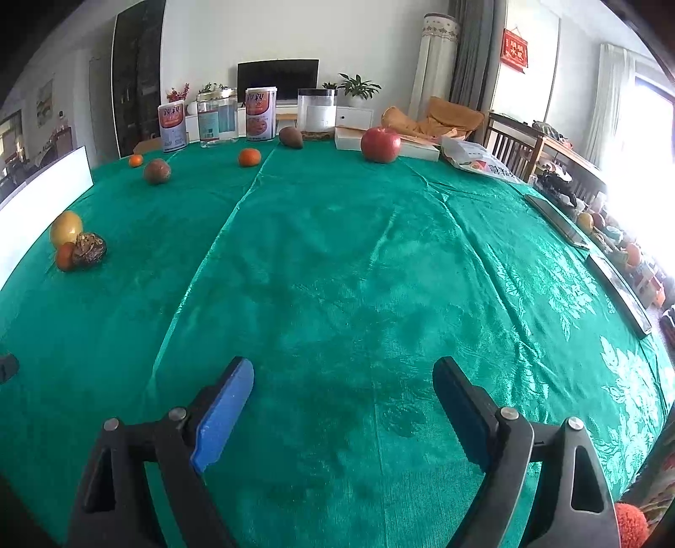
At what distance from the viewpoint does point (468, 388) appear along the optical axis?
8.2 centimetres

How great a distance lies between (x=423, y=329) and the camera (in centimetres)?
15.2

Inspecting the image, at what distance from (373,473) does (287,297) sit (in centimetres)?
11.1

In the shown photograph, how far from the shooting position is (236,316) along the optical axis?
0.145m

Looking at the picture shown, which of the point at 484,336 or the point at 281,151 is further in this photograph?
the point at 281,151

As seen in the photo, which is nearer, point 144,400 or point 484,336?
point 144,400

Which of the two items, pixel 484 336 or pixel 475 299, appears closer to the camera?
pixel 484 336

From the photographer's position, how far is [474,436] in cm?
6.7

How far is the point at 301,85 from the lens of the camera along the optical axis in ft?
6.634

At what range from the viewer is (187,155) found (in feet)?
1.287

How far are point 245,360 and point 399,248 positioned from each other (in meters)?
0.152

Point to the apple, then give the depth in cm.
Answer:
(381, 144), 35.6 cm

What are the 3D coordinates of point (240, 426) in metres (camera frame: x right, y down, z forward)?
(-0.046, 0.062, 0.100)

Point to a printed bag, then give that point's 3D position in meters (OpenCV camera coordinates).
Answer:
(481, 162), at (0.262, -0.240, 0.397)

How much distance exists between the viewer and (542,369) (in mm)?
133

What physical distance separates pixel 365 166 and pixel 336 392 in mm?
342

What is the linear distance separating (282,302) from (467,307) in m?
0.125

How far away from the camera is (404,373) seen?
5.09 inches

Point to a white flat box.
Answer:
[405,146]

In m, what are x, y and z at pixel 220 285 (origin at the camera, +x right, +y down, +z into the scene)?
(-0.082, -0.004, 0.161)
